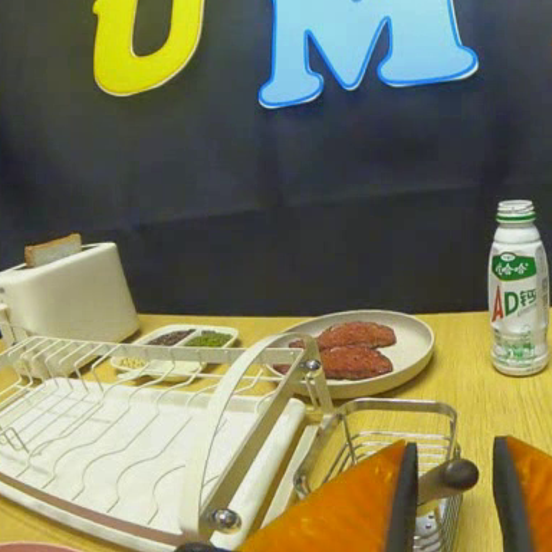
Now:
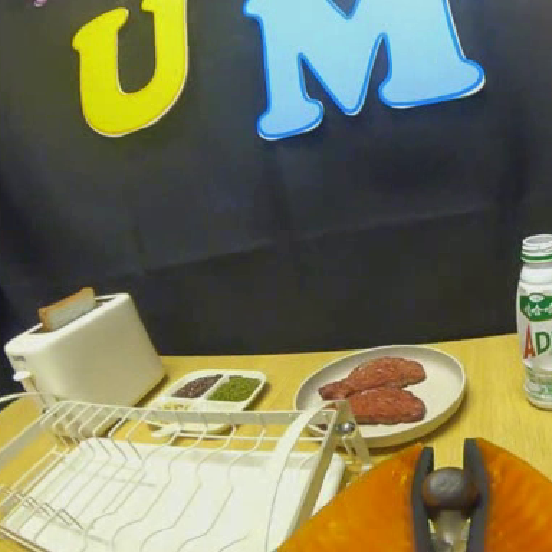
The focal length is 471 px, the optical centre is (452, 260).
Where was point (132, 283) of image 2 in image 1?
[119, 236]
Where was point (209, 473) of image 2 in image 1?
[164, 411]
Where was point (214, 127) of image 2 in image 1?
[218, 92]
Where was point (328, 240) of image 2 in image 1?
[314, 209]
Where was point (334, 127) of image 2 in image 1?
[331, 100]
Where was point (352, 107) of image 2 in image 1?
[351, 82]
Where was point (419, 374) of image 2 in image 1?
[389, 337]
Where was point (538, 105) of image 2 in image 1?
[526, 94]
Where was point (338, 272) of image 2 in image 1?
[320, 240]
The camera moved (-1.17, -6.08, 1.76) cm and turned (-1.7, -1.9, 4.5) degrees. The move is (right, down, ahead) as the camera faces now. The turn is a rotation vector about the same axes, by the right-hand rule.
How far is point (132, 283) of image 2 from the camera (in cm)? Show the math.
Same point in image 1: (119, 236)
Lens distortion: too large to triangulate
Depth ≈ 71.2 cm
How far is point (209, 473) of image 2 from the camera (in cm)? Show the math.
Same point in image 1: (164, 411)
Lens distortion: too large to triangulate
Depth ≈ 38.1 cm
